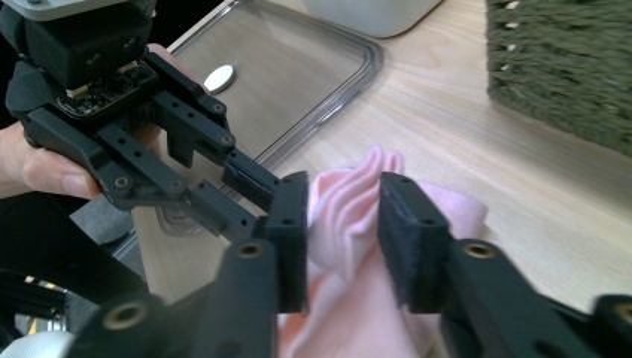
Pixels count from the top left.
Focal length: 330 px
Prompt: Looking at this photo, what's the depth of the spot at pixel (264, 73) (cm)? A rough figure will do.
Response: 29 centimeters

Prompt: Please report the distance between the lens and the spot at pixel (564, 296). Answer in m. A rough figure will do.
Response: 0.12 meters

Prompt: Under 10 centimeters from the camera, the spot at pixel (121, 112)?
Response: No

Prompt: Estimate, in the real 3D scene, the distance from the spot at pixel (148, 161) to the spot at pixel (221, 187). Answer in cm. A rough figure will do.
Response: 9 centimeters

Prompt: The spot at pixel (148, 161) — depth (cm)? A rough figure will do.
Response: 15 centimeters

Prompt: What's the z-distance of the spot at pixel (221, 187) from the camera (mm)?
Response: 234 millimeters

